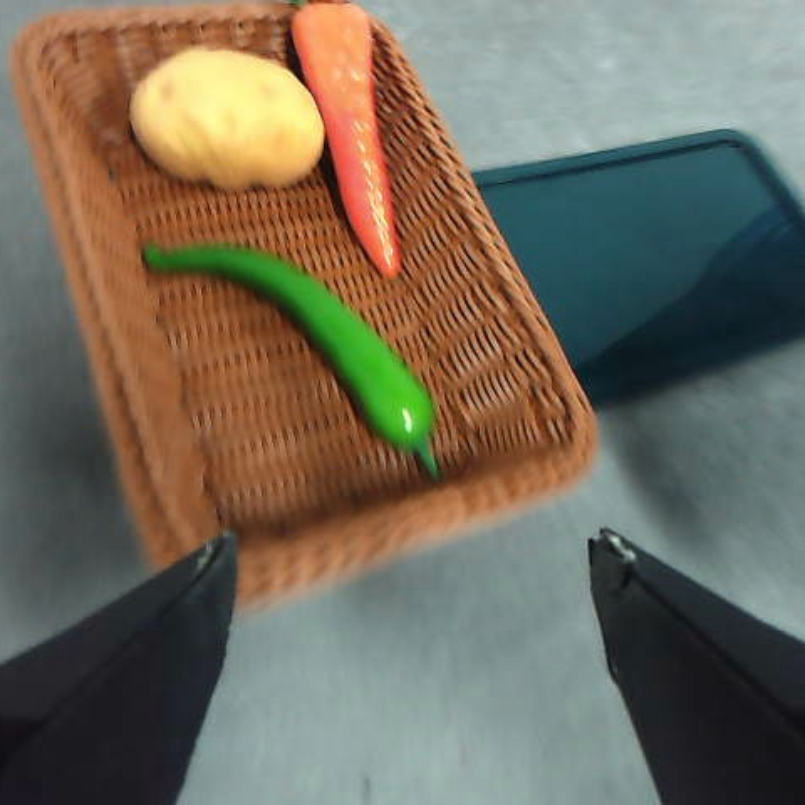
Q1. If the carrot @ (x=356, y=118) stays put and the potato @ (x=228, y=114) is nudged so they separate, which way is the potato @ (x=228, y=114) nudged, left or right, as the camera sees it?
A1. Left.

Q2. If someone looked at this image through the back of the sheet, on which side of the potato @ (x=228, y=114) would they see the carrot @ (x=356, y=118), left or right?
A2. Left.

